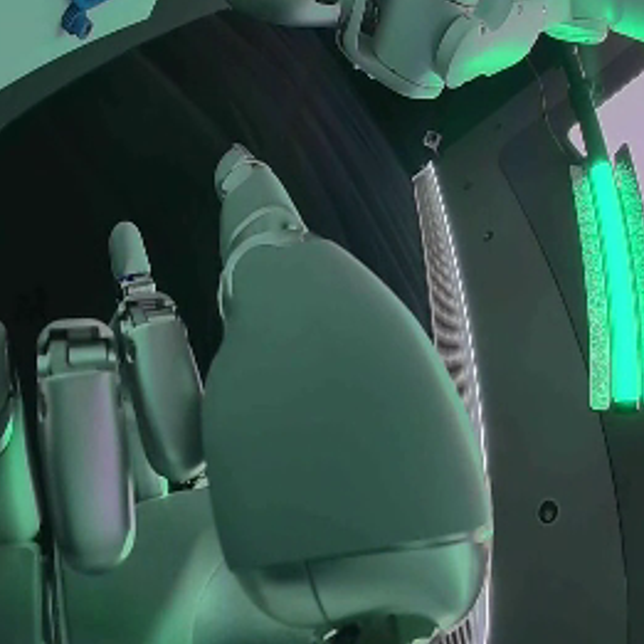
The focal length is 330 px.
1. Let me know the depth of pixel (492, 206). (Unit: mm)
2212 millimeters.
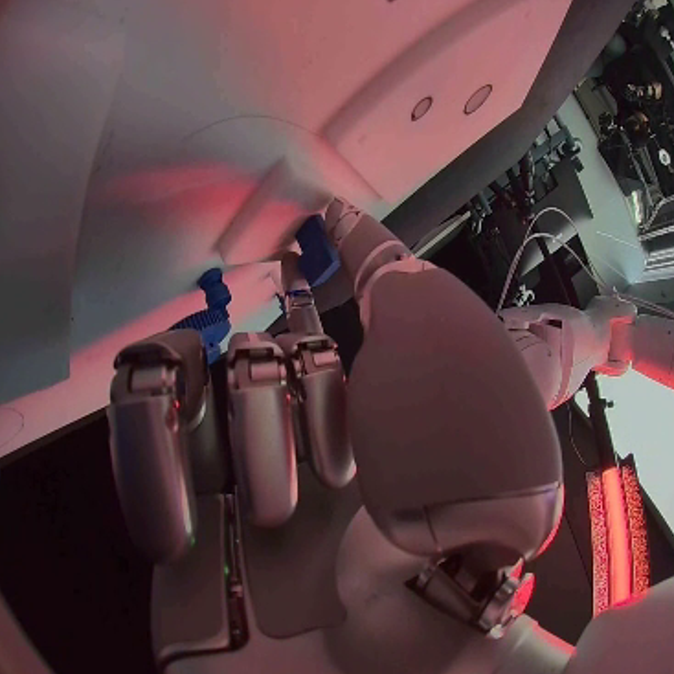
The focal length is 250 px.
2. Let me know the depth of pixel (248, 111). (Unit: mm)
58 millimeters.
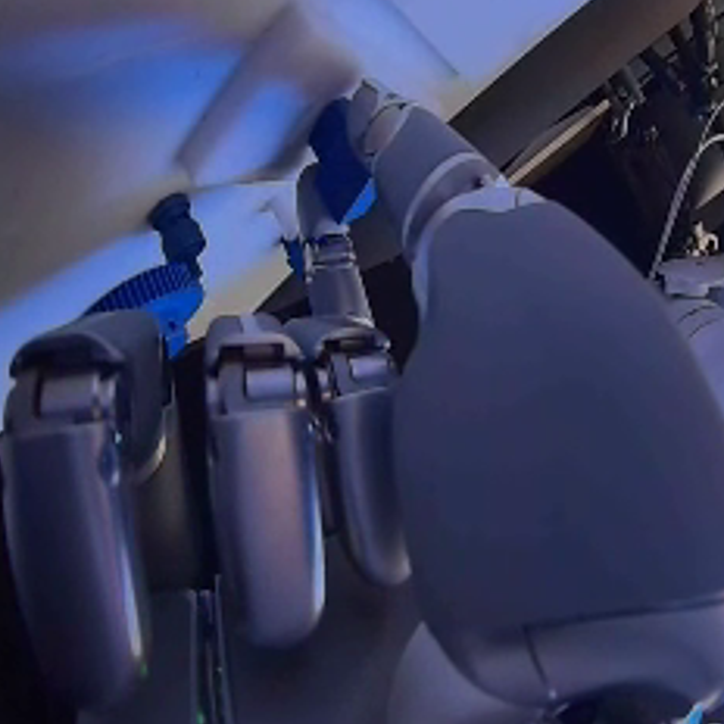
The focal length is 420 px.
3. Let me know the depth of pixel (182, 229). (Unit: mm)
124 millimeters.
